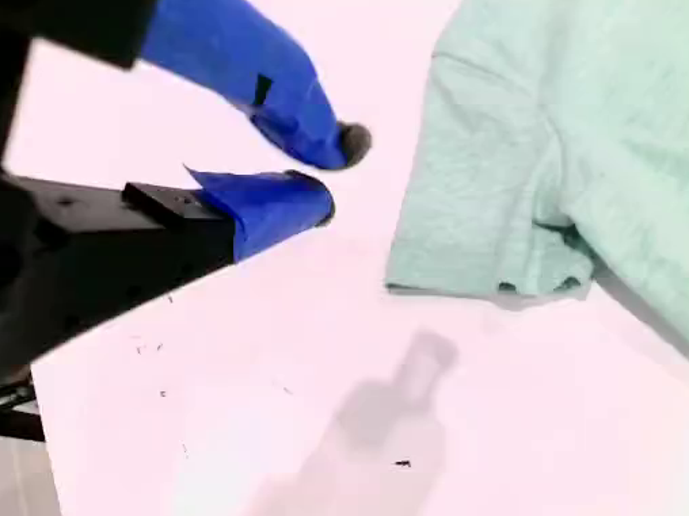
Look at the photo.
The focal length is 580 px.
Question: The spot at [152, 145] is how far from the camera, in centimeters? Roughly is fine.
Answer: around 34 cm

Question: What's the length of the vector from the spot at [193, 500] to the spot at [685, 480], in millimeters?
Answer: around 172 mm

